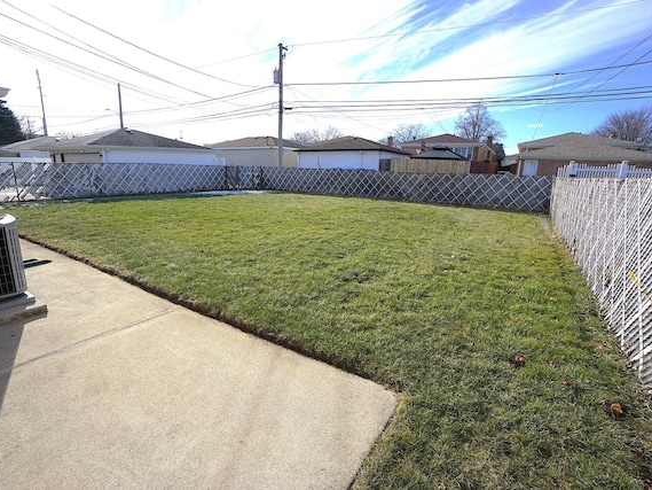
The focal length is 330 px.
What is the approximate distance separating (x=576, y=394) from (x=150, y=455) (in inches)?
104

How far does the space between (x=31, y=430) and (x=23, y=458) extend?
0.21 m

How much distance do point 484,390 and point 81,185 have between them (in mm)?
16713

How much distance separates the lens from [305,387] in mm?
2296

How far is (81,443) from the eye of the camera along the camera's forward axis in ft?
5.87

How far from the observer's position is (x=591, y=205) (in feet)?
15.2

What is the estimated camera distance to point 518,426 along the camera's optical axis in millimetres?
1934

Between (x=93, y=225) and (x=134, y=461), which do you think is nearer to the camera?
(x=134, y=461)

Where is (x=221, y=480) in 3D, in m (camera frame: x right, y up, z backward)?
(-0.51, -1.15, -1.61)

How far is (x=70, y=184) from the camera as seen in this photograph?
13685 mm

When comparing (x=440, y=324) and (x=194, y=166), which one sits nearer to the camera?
(x=440, y=324)

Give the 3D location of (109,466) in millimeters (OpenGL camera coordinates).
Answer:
(-1104, -1128, -1672)

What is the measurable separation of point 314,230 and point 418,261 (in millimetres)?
2728

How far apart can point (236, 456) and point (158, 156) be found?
62.9 feet

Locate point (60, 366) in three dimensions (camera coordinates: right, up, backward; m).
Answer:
(-1.99, -0.91, -2.45)

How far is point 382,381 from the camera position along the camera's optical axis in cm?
235

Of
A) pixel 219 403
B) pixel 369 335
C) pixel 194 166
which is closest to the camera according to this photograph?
pixel 219 403

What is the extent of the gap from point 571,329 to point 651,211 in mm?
1181

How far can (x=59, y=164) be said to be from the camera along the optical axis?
13.4 m

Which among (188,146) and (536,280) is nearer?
(536,280)

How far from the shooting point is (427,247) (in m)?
5.93

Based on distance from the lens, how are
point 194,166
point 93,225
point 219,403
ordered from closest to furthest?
1. point 219,403
2. point 93,225
3. point 194,166

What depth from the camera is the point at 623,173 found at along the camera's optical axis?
23.5 ft
